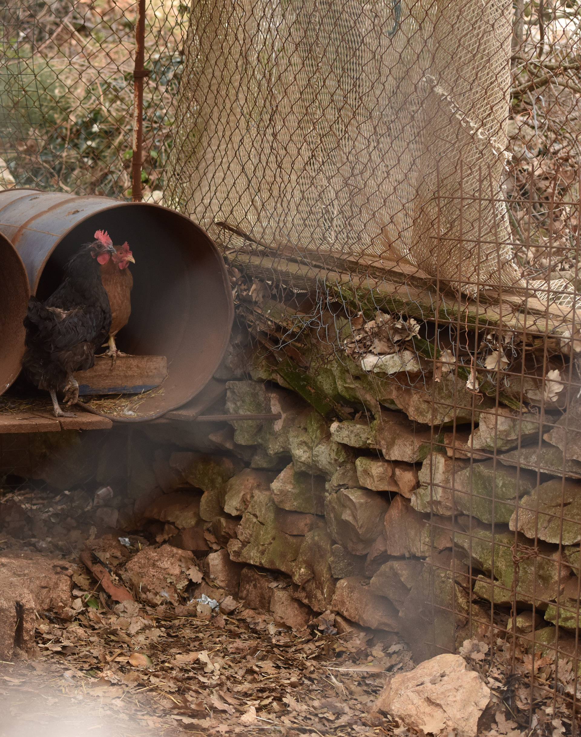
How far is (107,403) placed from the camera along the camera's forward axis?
4312 mm

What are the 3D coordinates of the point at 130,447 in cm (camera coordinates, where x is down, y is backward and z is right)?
(56, -530, -112)

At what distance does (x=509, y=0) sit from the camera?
3.12m

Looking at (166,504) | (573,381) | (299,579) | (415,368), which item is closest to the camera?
(573,381)

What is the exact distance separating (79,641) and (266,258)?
7.33 ft

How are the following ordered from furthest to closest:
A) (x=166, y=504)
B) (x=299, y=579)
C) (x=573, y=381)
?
(x=166, y=504) > (x=299, y=579) > (x=573, y=381)

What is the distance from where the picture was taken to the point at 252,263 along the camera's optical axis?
169 inches

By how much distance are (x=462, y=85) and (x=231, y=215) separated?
5.50 ft

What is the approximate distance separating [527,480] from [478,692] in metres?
0.86

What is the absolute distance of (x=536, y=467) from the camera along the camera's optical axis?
2.92 m

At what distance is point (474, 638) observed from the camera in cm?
327

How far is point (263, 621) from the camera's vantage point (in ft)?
13.6

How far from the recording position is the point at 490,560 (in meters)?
3.22

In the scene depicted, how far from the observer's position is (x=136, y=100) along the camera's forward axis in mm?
5125

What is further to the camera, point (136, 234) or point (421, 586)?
point (136, 234)

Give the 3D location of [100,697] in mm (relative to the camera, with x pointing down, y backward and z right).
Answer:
(1396, -3188, -804)

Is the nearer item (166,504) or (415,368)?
(415,368)

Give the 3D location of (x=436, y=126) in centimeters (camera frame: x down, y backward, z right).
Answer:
(-103, -321, 62)

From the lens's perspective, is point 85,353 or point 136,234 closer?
point 85,353

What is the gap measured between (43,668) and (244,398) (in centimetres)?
182

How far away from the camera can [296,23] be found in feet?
12.4

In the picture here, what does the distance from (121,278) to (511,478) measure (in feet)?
8.19

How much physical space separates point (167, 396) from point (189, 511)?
1.01 meters
